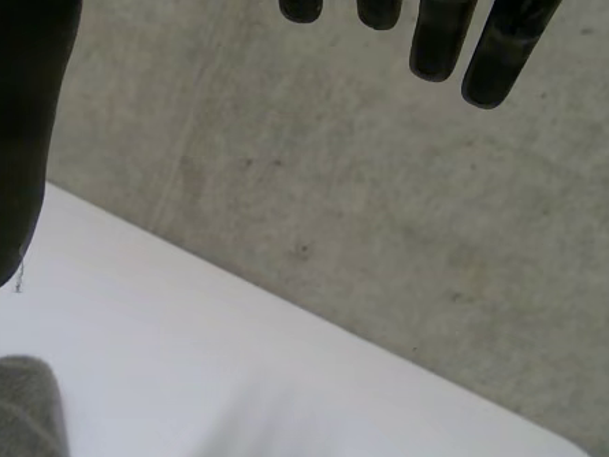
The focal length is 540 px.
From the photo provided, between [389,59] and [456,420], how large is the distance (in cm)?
43.1

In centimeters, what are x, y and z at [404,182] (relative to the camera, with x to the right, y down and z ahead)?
(12.3, -5.7, 67.7)

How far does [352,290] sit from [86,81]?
1.529 ft

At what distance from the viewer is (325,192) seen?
700 mm

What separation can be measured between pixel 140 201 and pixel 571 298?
22.67 inches

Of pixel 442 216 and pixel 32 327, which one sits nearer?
pixel 32 327

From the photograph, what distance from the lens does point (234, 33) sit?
67.8cm

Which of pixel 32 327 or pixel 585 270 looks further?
pixel 585 270

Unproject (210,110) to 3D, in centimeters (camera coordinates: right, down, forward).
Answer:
(-12.5, -15.7, 70.7)

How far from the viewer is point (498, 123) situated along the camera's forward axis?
0.64 meters

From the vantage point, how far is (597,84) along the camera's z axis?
24.11 inches

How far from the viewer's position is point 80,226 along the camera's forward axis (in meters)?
0.69

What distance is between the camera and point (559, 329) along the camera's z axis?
0.68m

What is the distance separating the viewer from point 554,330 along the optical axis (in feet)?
2.23

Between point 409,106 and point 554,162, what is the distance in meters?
0.18

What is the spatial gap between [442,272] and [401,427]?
0.671ft

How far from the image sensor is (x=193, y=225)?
74.7 cm

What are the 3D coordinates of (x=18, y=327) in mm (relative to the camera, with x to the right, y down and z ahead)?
(-248, 86, 454)

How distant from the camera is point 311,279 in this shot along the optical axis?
0.73 metres

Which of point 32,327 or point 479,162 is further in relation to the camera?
point 479,162

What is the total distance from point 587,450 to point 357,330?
32.4 centimetres
